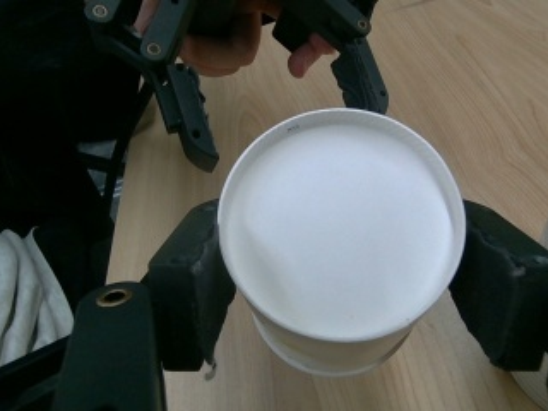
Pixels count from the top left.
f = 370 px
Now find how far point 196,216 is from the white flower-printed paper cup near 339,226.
3.4 centimeters.
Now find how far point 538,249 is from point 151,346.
7.3 centimeters.
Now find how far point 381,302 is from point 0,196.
40.9 centimeters.
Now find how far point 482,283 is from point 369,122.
4.4 centimeters.
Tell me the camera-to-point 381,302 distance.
7.3 centimeters.
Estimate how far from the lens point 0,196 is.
37.2 centimeters.
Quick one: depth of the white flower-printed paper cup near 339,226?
8.0 centimeters.
